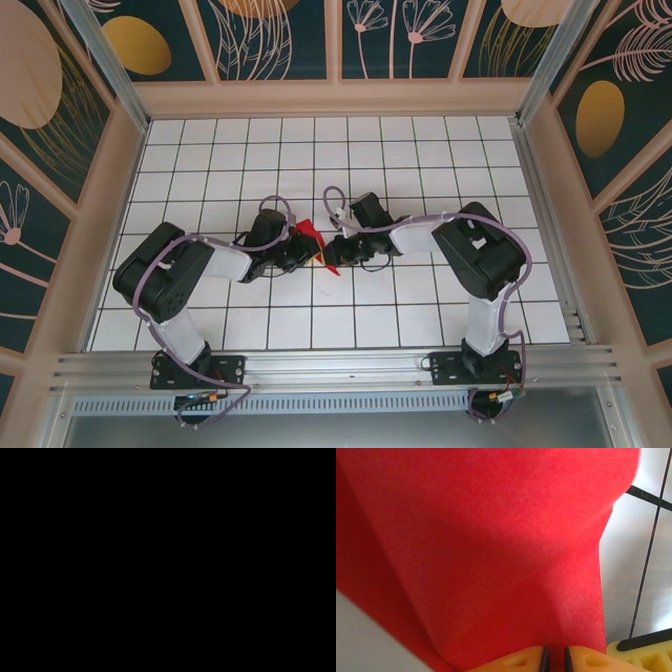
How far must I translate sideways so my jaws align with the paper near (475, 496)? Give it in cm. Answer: 1.7 cm to the left
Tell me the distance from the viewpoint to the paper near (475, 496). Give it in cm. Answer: about 6.5 cm
